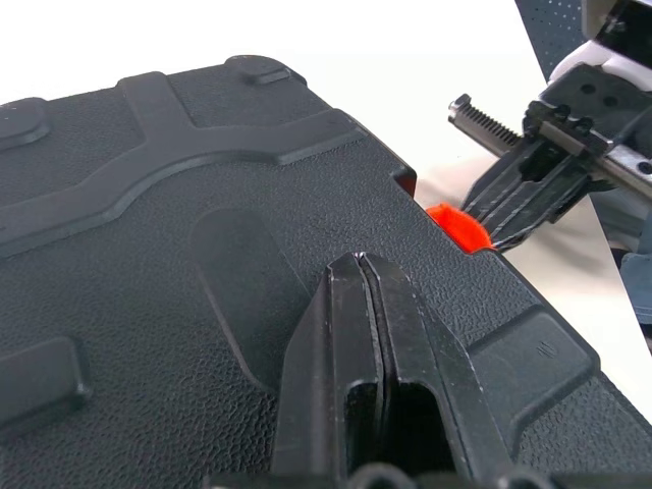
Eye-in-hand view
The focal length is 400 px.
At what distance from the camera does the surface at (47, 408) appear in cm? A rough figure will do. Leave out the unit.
8
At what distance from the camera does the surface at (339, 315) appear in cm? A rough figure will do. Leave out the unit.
7
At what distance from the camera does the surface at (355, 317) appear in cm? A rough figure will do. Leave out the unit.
7
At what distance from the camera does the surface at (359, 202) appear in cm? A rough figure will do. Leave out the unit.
12
